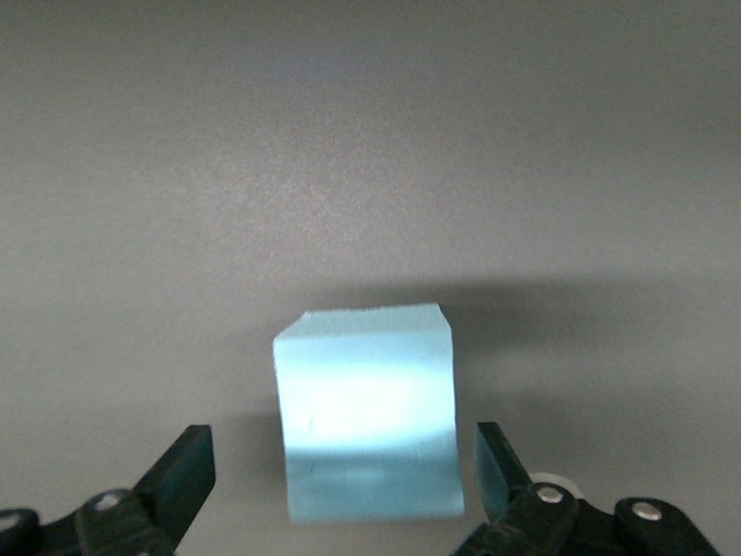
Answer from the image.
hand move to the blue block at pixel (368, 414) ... 9 mm to the right / 25 mm up / 27 mm back.
